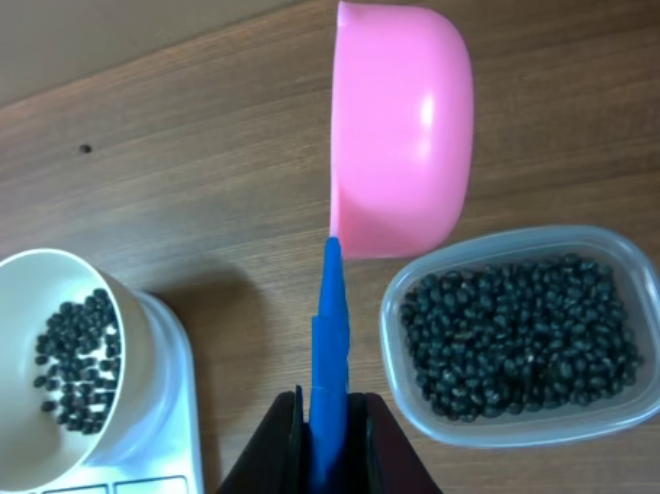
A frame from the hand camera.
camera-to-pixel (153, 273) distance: 440 millimeters.
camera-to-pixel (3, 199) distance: 514 millimeters.
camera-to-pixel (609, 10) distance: 374 millimeters.
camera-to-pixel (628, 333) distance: 283 millimeters.
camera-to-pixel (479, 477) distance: 329 millimeters.
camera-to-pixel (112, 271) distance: 453 millimeters.
